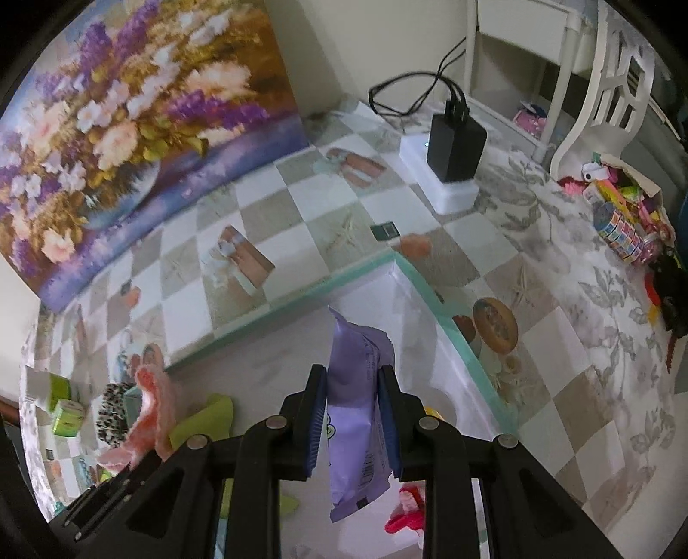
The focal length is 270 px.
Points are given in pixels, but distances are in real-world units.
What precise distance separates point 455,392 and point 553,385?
0.330ft

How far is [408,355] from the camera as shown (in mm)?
200

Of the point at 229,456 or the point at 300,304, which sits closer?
the point at 229,456

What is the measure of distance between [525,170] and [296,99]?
37.5 cm

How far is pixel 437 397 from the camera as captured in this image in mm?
185

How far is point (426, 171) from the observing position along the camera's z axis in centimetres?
25.1

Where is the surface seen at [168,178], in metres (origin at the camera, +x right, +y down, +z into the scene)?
(-0.246, -0.170, 0.270)

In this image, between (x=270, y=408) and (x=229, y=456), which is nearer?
(x=229, y=456)

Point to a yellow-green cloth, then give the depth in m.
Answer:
(207, 419), 0.174 m

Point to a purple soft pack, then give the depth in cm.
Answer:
(359, 404), 11.6 cm

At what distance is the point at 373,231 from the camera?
0.825 ft

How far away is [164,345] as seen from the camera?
0.745 feet

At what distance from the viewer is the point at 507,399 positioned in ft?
0.59

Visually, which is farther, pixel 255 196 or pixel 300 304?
pixel 255 196

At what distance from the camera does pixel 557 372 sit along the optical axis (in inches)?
7.03

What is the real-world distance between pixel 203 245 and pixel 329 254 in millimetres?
155

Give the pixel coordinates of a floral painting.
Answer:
(129,129)

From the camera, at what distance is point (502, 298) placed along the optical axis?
21.3cm

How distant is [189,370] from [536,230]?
1.276ft

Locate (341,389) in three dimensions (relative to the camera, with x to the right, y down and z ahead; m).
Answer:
(-0.003, 0.039, 0.116)
